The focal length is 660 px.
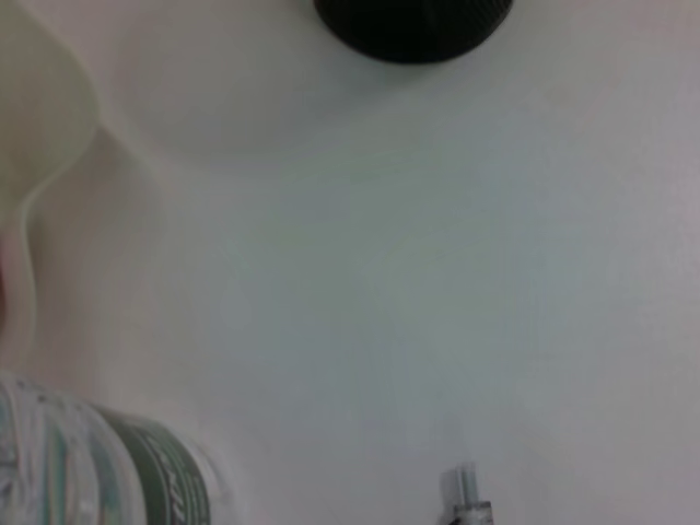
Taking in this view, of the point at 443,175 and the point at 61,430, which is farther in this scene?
the point at 443,175

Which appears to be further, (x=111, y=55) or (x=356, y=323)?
(x=111, y=55)

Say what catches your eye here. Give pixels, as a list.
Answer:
- bottle (100, 470)

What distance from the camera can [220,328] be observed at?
0.719 feet

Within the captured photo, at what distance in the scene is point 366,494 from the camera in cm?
20.1

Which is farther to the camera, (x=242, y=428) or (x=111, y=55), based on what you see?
(x=111, y=55)

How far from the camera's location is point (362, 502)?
20.0cm

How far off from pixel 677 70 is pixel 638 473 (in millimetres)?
144

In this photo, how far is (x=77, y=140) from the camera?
241 mm

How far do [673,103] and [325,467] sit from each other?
17.5 centimetres

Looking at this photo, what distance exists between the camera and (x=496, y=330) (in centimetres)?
21.5

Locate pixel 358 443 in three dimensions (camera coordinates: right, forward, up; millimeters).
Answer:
(5, 205, -55)

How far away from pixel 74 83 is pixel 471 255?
6.18 inches

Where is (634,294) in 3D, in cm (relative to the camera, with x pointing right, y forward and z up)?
(9.4, 21.7, -1.0)

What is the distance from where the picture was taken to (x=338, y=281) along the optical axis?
0.222 meters

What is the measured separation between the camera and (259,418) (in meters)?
0.209

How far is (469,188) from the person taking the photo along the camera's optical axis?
231mm
